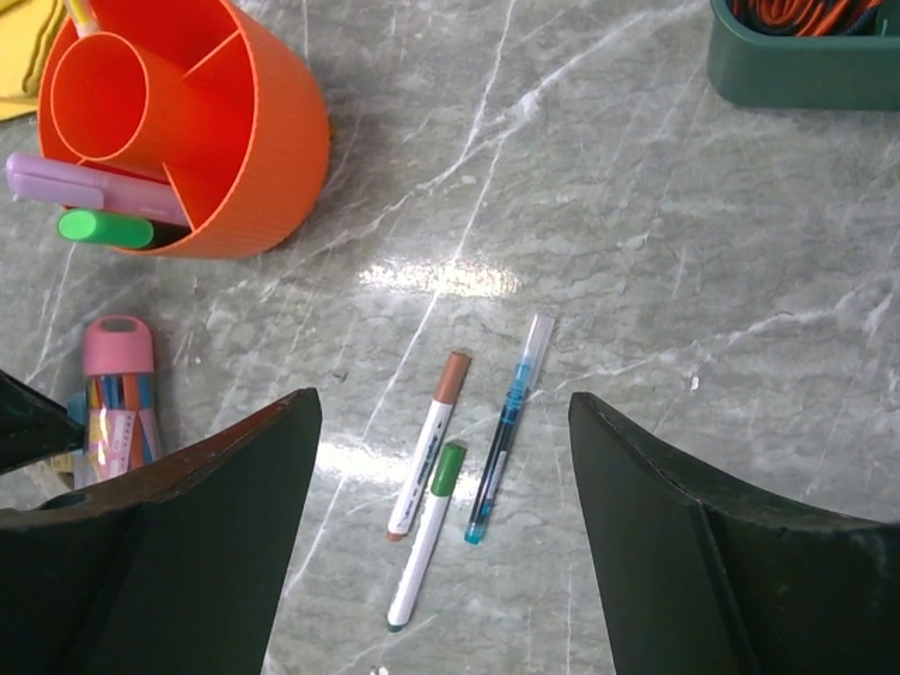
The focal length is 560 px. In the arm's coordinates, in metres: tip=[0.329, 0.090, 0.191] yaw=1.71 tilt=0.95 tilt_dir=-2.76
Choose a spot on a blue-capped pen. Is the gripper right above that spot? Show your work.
Blue-capped pen: pixel (536, 343)
Going straight down, the gripper lands at: (552, 376)
Offset right in the image: about -0.007 m
Offset up in the image: about 0.019 m
Image right, in the arm's axes = (cos(yaw), sin(yaw)) = (cos(1.71), sin(1.71)) = (-0.139, 0.990)
Image up, in the arm's axes = (-sin(yaw), cos(yaw)) = (-0.990, -0.139)
Move = offset right * image right + offset up * image up = -0.007 * (-0.139, 0.990) + 0.019 * (-0.990, -0.139) = (-0.018, -0.010) m
New position = tip + move = (0.329, 0.090) + (-0.018, -0.010) = (0.311, 0.080) m
Distance to move = sqrt((-0.018)^2 + (-0.010)^2) = 0.021 m
Lined up (within 0.02 m)? 0.021 >= 0.02, so no
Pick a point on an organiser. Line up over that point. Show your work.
Organiser: pixel (186, 97)
Going straight down, the gripper lands at: (552, 376)
Offset right in the image: about -0.167 m
Offset up in the image: about 0.144 m
Image right, in the arm's axes = (cos(yaw), sin(yaw)) = (cos(1.71), sin(1.71)) = (-0.139, 0.990)
Image up, in the arm's axes = (-sin(yaw), cos(yaw)) = (-0.990, -0.139)
Move = offset right * image right + offset up * image up = -0.167 * (-0.139, 0.990) + 0.144 * (-0.990, -0.139) = (-0.119, -0.185) m
New position = tip + move = (0.329, 0.090) + (-0.119, -0.185) = (0.210, -0.095) m
Distance to move = sqrt((-0.119)^2 + (-0.185)^2) = 0.220 m
Lined up already (within 0.02 m)? 0.220 >= 0.02, so no
